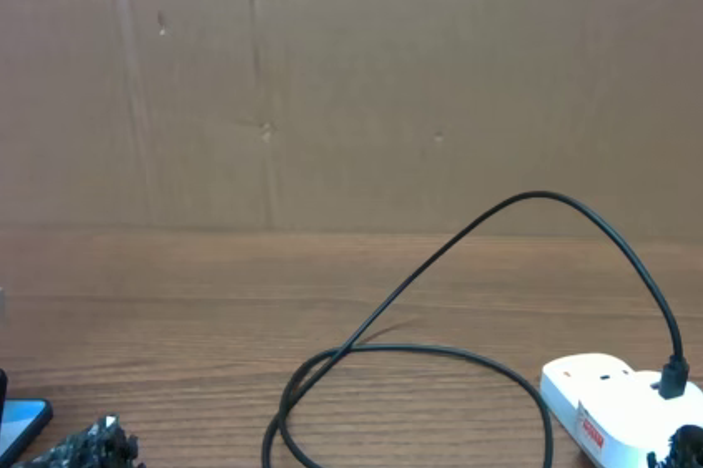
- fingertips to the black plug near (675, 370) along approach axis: 16.4 centimeters
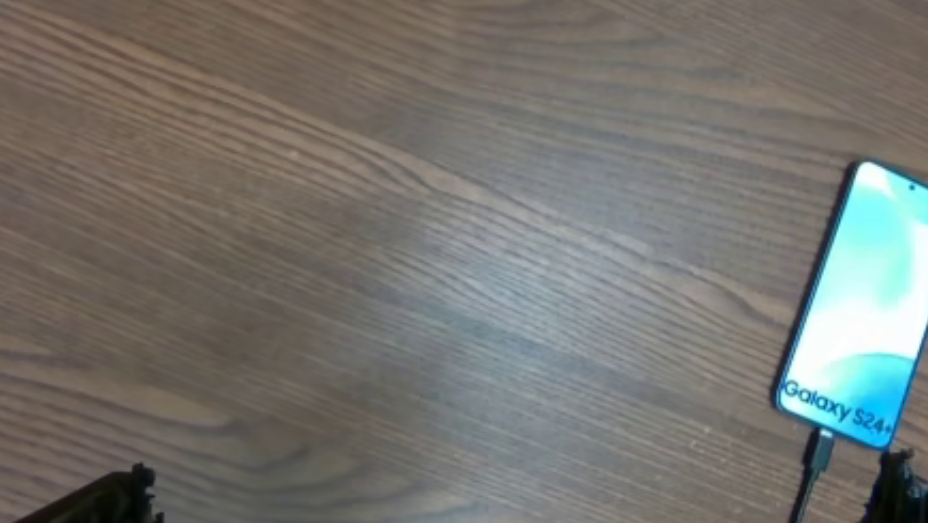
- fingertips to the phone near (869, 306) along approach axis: 27.8 centimeters
